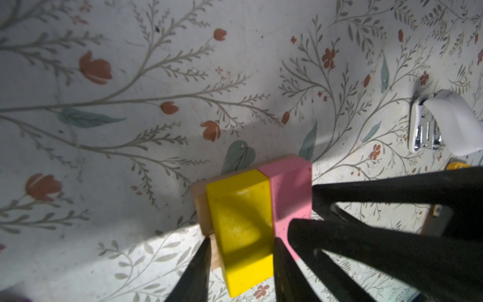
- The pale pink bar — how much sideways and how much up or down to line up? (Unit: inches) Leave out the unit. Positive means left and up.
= (-1.0, 1.5)
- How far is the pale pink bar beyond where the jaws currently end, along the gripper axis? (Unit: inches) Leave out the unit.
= 0.6
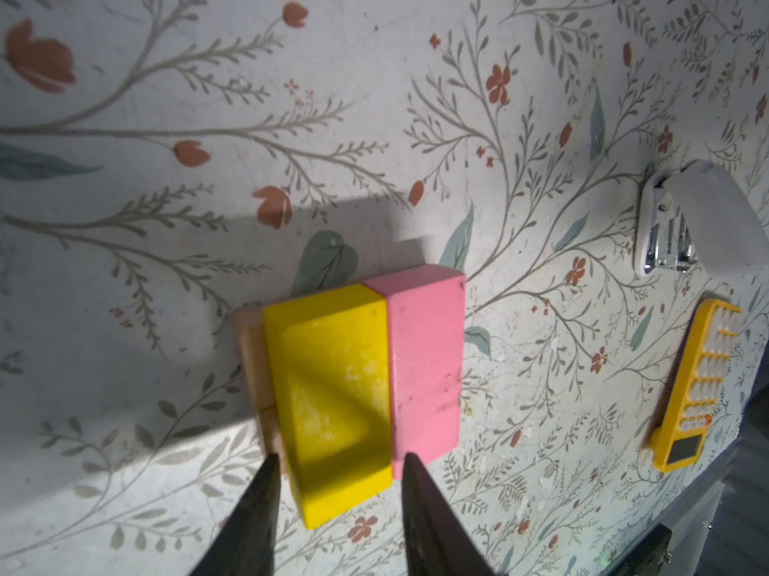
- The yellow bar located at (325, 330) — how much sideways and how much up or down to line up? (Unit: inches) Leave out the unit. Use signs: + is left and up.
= (0.1, 1.7)
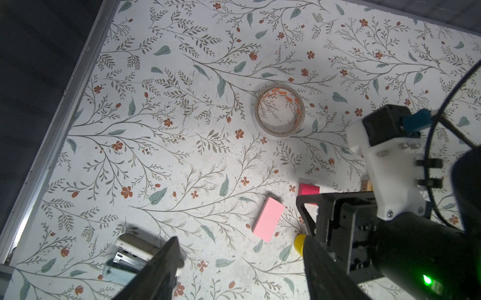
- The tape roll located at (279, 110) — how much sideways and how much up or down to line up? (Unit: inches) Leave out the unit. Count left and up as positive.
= (-3.0, 0.3)
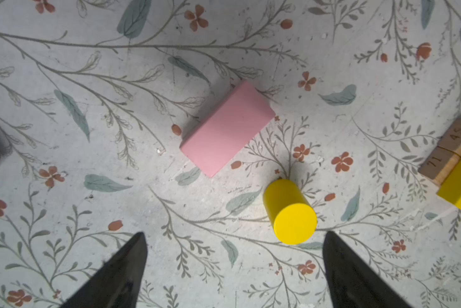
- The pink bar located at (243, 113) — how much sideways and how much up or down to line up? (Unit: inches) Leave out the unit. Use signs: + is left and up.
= (-0.3, 1.3)
